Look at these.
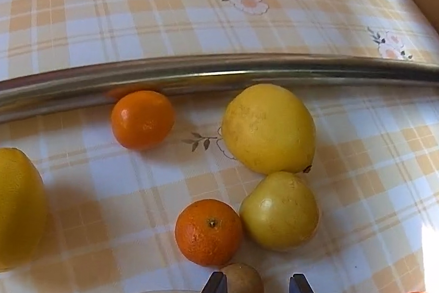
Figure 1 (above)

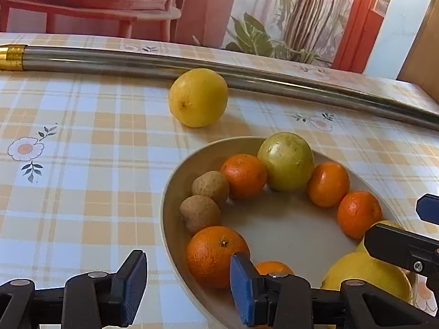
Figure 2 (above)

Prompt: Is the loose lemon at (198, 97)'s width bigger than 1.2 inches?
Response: yes

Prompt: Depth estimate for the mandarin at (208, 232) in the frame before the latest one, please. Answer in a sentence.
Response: The range from the camera to the mandarin at (208, 232) in the frame before the latest one is 7.4 inches.

